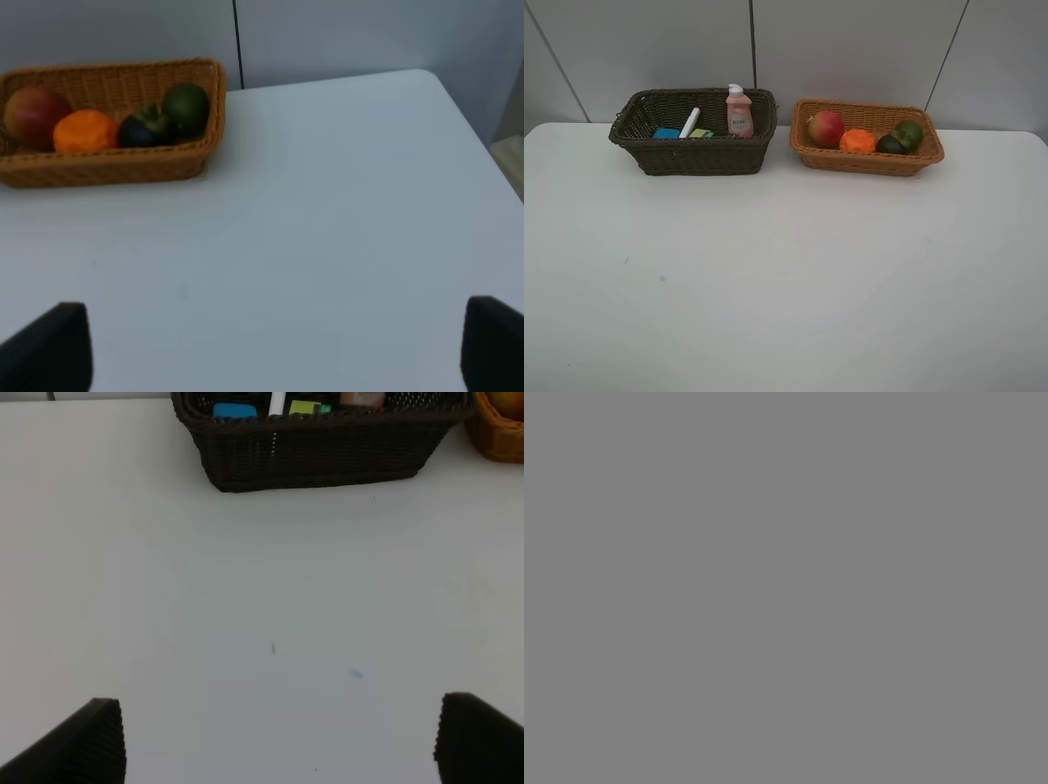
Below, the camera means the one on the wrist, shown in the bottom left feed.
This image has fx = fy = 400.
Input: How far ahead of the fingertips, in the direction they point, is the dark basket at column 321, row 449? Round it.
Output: Approximately 15 inches.
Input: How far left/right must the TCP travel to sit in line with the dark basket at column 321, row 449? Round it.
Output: Right by 3 inches.
